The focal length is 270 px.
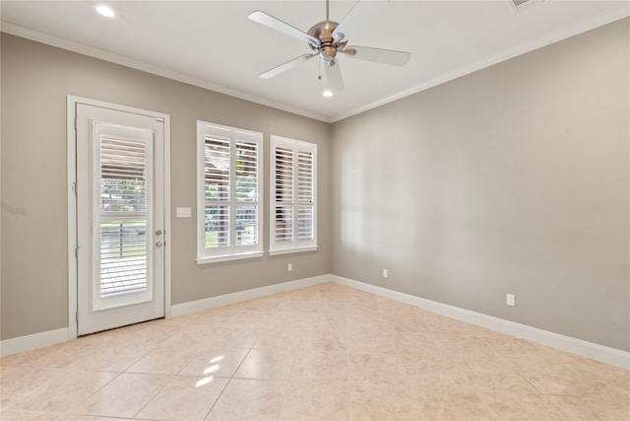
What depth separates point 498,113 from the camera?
10.0 feet

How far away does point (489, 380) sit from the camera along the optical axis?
2.17m

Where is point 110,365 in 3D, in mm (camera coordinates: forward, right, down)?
(2361, -1755, 1328)

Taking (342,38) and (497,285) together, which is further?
(497,285)

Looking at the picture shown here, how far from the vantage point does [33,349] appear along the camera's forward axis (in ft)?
8.55

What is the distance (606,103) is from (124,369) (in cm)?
476

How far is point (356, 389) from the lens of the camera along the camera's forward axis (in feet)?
6.73

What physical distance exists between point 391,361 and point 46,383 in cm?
277

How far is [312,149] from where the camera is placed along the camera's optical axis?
4.89 metres

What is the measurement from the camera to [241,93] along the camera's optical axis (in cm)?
398

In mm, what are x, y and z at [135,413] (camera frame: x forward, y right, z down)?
(1807, -1181, 1333)

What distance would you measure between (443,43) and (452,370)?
3075mm

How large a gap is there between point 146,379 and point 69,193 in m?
2.00

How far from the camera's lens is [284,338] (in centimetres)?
287

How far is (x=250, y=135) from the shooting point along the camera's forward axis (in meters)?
4.12

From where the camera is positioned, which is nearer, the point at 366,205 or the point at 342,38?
the point at 342,38

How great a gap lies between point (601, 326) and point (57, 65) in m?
5.69

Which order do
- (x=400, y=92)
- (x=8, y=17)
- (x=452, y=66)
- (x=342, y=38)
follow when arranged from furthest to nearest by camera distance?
1. (x=400, y=92)
2. (x=452, y=66)
3. (x=8, y=17)
4. (x=342, y=38)

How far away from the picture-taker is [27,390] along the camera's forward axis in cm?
202

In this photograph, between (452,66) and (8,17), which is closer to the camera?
(8,17)

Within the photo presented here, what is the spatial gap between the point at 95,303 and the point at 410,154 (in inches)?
166

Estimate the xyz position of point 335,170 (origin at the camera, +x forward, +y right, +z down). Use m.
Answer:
(5.08, 0.37, -0.75)

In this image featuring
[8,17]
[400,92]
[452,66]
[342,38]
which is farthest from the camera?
[400,92]
